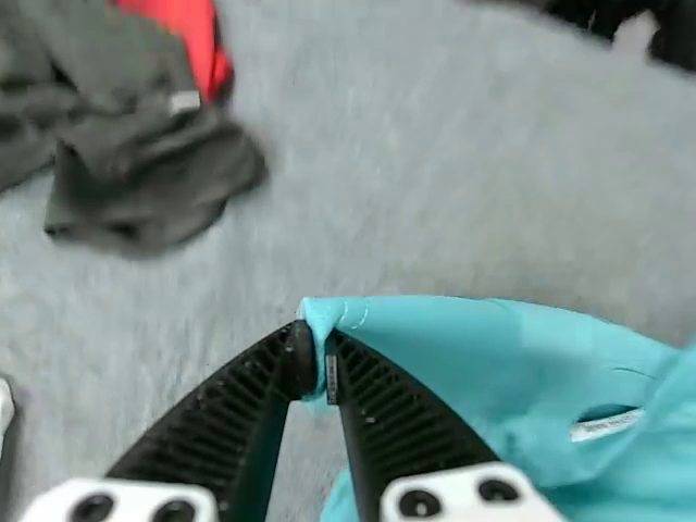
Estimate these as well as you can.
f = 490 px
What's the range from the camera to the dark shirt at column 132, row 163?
Depth: 32.1 centimeters.
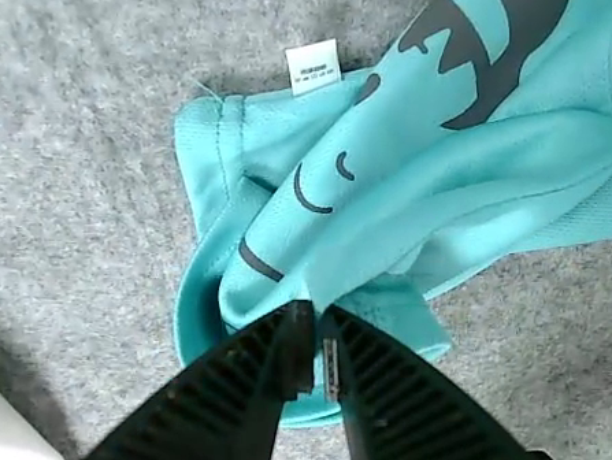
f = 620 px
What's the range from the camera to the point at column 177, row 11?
Depth: 17.5 centimeters.
